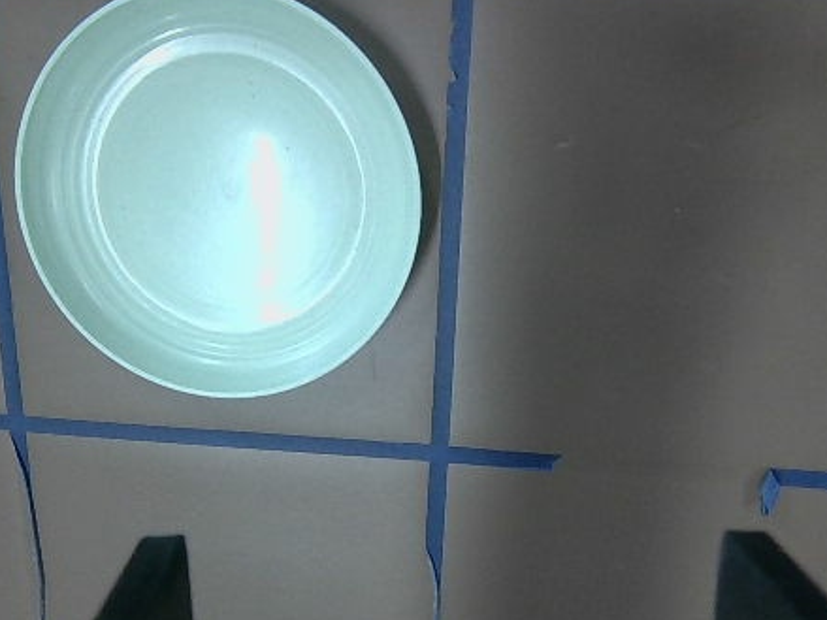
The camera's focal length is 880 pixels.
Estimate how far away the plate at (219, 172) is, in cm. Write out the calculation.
Actual size ~ 19.4 cm
Edge pixels: (17, 188), (419, 188)
Size in the image = 419 - 17 = 402 px
Depth = focal length * actual size / size in the image = 880 * 19.4 / 402 = 42.5 cm
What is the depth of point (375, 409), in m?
0.464
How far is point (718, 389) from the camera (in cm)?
43.7
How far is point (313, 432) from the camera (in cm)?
47.2
